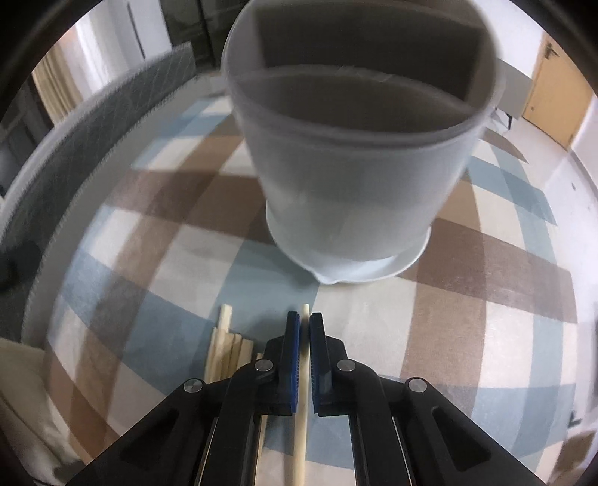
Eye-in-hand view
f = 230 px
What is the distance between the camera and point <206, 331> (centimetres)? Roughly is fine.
14 centimetres.
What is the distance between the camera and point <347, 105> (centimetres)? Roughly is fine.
6 centimetres.
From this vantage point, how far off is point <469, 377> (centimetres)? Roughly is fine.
11 centimetres.
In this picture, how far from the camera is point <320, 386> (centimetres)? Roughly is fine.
7 centimetres.
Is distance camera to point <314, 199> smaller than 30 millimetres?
No.
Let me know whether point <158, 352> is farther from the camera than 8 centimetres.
Yes.
